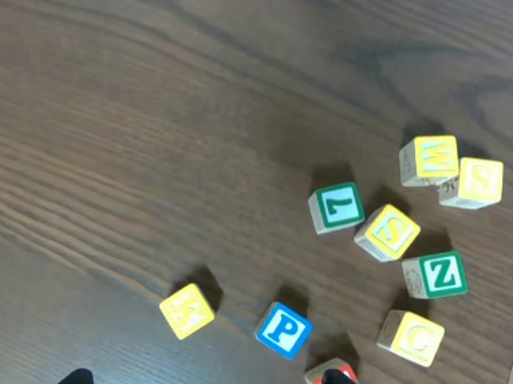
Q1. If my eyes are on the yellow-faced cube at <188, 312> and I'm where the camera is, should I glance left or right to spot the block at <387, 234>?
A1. right

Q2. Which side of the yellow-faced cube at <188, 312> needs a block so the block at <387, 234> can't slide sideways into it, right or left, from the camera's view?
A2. right

